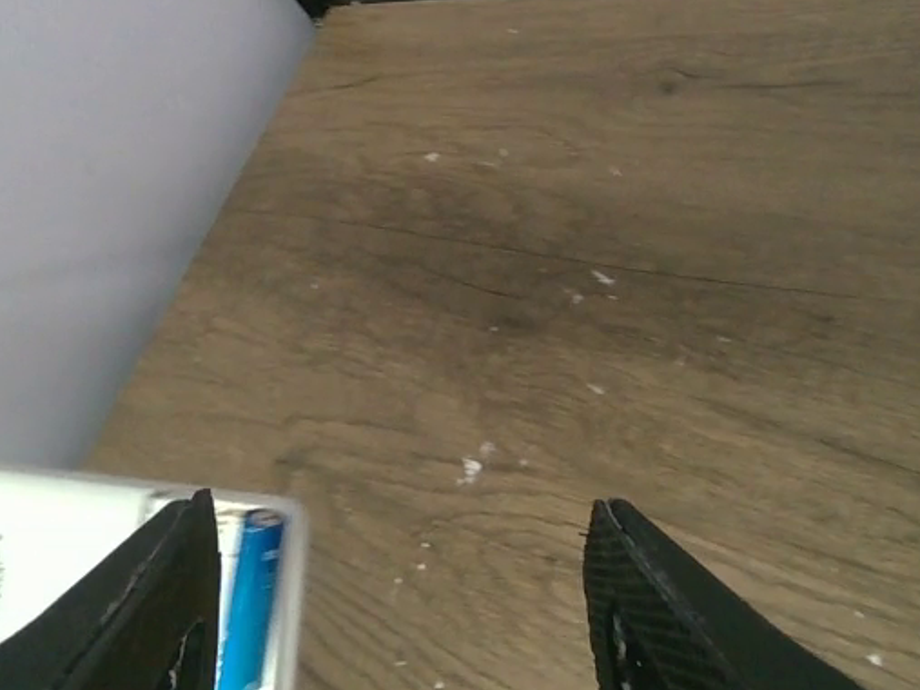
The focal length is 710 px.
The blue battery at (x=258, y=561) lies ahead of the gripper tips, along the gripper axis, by 4.1 centimeters.
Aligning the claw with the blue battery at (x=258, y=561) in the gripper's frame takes 3.7 centimeters left and 4.7 centimeters down.
